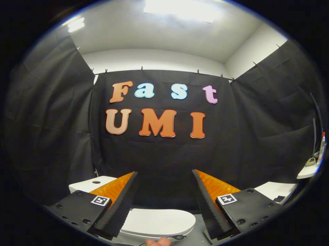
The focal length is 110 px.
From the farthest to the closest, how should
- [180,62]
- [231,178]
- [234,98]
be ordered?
[180,62] → [234,98] → [231,178]

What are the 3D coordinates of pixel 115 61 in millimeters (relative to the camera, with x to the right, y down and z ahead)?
(-1219, -1781, 2182)

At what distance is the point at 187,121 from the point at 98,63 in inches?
108.73

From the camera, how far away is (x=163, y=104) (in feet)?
4.377

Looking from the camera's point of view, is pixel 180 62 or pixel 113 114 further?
pixel 180 62

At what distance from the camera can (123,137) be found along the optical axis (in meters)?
1.227

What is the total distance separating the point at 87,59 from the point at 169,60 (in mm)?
2440

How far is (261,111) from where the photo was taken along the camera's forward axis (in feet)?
3.345

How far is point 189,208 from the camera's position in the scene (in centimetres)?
101.3

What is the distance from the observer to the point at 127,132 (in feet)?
4.070

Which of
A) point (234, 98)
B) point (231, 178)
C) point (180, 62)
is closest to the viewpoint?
point (231, 178)

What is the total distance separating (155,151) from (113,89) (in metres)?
1.080

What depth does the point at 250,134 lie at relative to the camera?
3.685ft

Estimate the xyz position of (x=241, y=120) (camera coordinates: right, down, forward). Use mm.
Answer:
(1049, -42, 1279)

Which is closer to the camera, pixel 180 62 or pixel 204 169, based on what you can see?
pixel 204 169

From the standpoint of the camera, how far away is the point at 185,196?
1072mm

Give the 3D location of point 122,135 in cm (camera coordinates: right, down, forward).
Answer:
(-47.8, 16.2, 123.2)

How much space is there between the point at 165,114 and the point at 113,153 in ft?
2.666

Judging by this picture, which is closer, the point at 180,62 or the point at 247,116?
the point at 247,116

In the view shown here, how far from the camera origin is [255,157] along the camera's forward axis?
973 millimetres

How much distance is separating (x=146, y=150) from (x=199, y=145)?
609 mm

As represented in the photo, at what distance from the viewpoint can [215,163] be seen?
1.172 metres

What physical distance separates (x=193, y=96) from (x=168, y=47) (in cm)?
228.7
